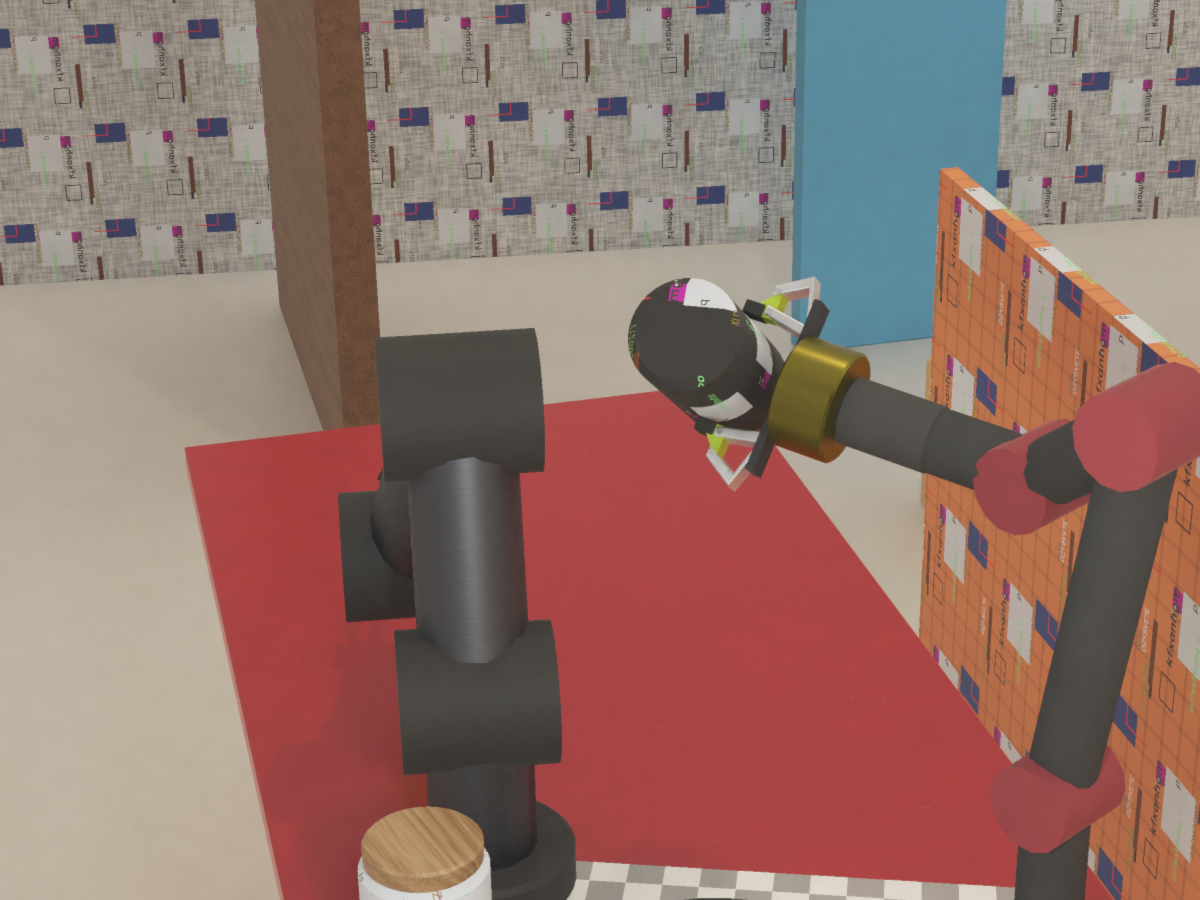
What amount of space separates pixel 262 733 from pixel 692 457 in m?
0.60

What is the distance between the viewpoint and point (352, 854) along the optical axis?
5.725ft

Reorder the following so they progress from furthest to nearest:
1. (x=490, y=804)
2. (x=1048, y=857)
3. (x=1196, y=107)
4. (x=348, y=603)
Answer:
(x=1196, y=107), (x=348, y=603), (x=490, y=804), (x=1048, y=857)

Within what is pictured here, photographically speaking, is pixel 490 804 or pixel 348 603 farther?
pixel 348 603

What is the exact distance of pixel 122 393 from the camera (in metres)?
4.02

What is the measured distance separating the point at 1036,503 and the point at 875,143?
8.314ft

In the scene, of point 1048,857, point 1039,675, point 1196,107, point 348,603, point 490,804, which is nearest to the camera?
point 1048,857

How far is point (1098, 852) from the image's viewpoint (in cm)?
227.8

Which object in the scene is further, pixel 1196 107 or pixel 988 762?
pixel 1196 107

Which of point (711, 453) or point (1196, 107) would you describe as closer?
point (711, 453)

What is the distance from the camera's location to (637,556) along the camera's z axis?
7.060 feet

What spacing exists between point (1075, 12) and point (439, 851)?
3.30 metres

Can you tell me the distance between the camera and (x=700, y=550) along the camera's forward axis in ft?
7.09

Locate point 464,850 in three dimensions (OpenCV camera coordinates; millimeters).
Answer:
(-86, 254, 1523)

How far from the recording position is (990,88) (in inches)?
157.19

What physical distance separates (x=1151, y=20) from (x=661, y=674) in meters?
2.90

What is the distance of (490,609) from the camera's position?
5.261ft

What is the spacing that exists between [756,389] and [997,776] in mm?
305

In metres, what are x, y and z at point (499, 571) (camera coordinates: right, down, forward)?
(-0.067, 0.081, 1.604)

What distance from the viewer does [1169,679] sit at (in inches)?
81.89

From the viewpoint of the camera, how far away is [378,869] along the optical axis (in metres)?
1.51

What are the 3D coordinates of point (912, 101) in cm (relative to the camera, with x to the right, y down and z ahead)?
(51.5, -57.5, 396.8)

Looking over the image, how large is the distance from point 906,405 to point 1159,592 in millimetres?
605
